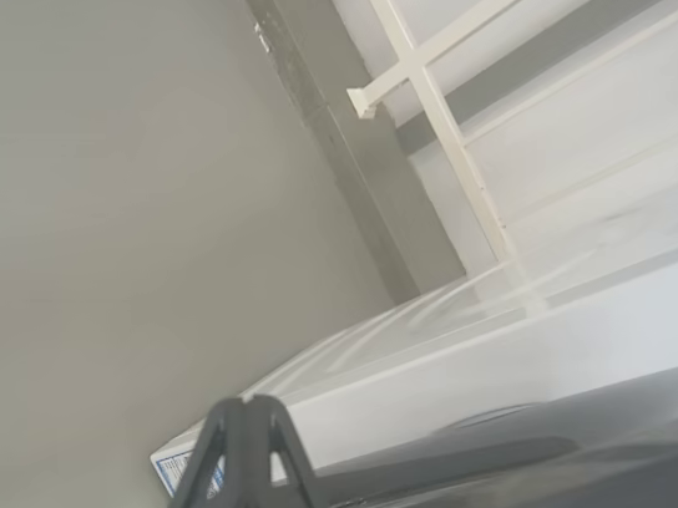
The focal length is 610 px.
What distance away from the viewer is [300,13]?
3.612ft

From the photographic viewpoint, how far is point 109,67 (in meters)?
0.849

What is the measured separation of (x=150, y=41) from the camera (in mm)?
928

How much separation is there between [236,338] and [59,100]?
0.396 metres

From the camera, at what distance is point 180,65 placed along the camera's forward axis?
95.5 cm

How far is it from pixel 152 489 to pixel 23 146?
44.2 cm

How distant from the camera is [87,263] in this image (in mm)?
727

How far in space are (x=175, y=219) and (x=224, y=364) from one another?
214 mm

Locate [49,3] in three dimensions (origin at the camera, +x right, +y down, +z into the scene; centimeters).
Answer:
(-39.1, -34.2, 81.2)

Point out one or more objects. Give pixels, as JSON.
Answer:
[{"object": "white railing", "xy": [416, 57]}, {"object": "door", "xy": [591, 468]}]

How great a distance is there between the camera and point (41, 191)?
0.712 metres

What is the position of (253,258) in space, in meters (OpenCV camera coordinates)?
(-0.129, 0.007, 0.932)

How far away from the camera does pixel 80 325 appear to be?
2.262ft

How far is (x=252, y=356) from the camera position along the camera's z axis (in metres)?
0.862

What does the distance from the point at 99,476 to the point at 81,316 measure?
7.34 inches
